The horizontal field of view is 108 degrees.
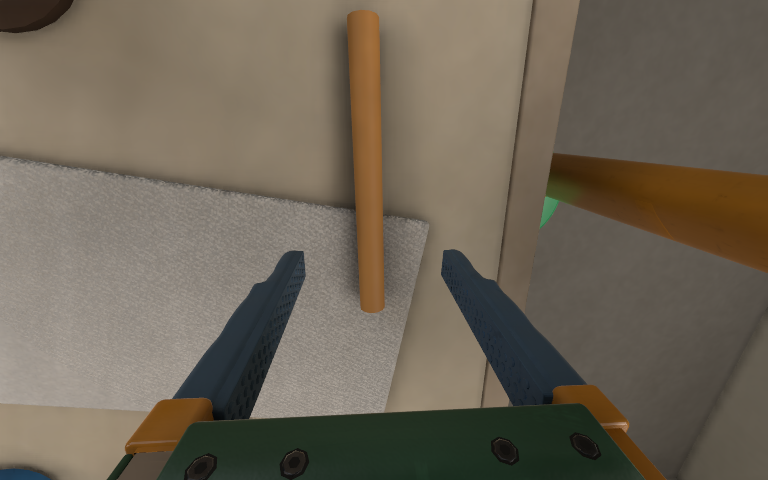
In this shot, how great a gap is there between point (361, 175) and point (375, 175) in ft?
0.041

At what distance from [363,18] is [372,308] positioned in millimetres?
249

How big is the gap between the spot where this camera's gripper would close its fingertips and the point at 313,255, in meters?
0.146

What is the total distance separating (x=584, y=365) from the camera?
1448mm

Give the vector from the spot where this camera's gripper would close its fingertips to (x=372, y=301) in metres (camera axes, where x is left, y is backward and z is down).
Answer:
(0.006, -0.118, 0.048)

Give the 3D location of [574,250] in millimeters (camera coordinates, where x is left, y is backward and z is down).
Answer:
(-811, -1204, 45)

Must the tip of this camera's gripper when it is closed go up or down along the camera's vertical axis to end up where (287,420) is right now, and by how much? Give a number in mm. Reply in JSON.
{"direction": "down", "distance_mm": 22}

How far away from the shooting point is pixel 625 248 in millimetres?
1219

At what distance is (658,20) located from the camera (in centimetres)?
92.2

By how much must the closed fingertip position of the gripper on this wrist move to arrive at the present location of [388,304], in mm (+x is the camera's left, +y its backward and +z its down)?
(-11, -157, 60)

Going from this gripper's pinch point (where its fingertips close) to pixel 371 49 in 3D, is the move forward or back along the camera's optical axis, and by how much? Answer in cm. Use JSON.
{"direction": "forward", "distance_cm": 5.5}

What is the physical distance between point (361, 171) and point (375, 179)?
14 millimetres

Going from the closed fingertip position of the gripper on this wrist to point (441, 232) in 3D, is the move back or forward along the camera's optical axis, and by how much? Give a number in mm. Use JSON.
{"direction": "forward", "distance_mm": 143}

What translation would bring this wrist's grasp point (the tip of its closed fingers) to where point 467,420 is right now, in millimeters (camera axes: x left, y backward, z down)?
(-22, 112, 22)

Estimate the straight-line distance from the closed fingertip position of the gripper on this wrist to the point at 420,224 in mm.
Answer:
136

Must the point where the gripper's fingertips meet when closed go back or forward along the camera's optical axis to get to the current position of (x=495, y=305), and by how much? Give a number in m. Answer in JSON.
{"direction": "back", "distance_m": 0.056}

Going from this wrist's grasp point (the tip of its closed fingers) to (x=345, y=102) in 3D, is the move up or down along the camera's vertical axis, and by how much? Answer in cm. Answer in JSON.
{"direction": "up", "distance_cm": 13.9}

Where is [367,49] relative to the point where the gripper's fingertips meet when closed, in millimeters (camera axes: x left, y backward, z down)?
(7, -54, -163)

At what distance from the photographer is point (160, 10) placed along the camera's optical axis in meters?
0.225

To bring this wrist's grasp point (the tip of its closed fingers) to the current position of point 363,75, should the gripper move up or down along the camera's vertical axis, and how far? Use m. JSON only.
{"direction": "up", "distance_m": 0.145}
